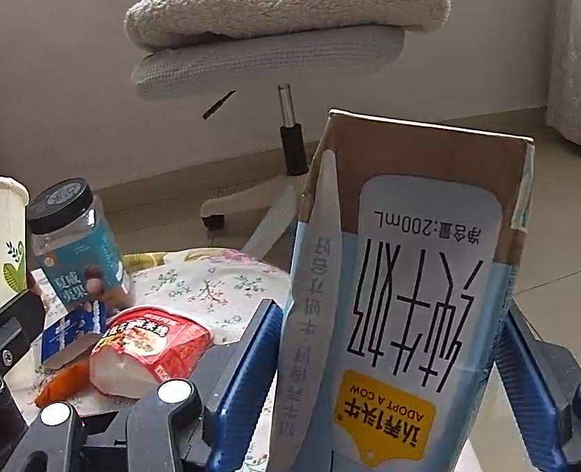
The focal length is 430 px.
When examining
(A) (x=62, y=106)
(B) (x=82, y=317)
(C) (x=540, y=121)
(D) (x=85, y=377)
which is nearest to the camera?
(D) (x=85, y=377)

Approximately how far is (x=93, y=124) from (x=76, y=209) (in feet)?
3.153

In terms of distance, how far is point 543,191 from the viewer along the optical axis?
1029 mm

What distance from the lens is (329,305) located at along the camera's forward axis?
10.1 centimetres

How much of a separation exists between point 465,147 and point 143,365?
1.194ft

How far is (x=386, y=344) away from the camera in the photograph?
0.307 ft

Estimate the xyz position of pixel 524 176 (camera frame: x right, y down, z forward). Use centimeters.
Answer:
(5.0, -1.2, 8.1)

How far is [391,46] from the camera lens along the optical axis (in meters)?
0.622

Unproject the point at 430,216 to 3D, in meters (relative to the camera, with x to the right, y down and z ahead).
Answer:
(0.030, -0.004, 0.091)

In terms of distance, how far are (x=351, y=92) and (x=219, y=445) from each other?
1.334m

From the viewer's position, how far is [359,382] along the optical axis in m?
0.096

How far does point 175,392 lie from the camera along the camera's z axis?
0.084m

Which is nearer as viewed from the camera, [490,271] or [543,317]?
[490,271]

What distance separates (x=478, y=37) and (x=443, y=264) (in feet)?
4.661

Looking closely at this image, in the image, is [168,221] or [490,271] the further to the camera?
[168,221]

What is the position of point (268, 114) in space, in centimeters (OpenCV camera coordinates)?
(-7.7, -37.6, 131.4)

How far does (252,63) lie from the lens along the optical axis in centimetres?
62.5

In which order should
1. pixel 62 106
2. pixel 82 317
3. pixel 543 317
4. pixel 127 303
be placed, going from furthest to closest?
pixel 62 106 → pixel 543 317 → pixel 127 303 → pixel 82 317

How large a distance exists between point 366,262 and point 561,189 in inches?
46.44

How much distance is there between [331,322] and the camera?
0.329ft

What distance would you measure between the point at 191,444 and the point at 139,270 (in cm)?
54.7

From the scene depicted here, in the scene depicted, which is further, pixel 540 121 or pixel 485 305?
pixel 540 121

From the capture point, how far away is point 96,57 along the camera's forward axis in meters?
1.149
